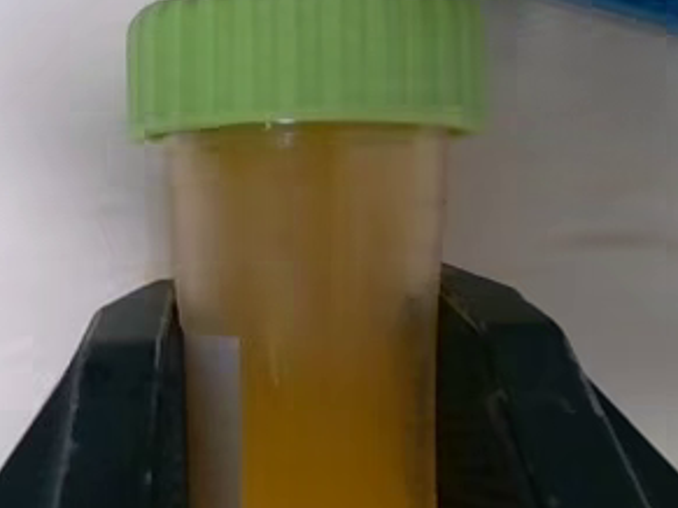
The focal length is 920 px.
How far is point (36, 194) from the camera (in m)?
0.116
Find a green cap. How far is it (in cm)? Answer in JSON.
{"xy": [329, 50], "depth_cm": 7.5}
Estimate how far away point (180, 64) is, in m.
0.079
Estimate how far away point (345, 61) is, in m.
0.075
